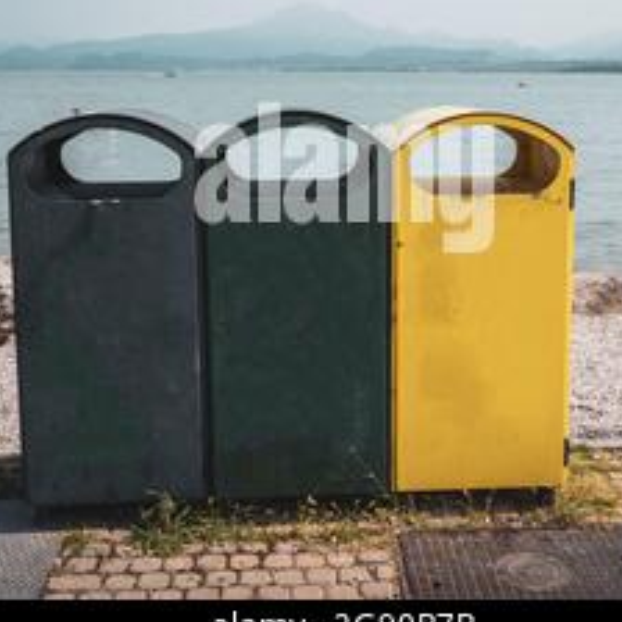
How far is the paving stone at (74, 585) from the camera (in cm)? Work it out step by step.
Edges: (46, 586), (102, 583)
True size ≈ 24.4 cm
Apparent size = √((102 − 46)² + (586 − 583)²) = 56 px
Focal length ≈ 920 px
Depth = focal length × true size ÷ apparent size = 920 × 24.4 ÷ 56 = 400.9 cm
